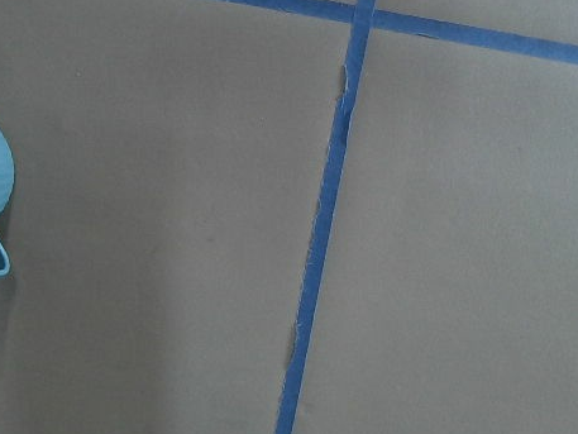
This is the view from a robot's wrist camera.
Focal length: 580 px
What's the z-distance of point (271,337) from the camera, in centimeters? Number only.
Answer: 34.7
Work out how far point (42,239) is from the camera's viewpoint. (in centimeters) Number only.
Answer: 32.8
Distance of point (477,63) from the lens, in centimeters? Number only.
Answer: 33.3
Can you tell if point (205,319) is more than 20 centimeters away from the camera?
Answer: yep
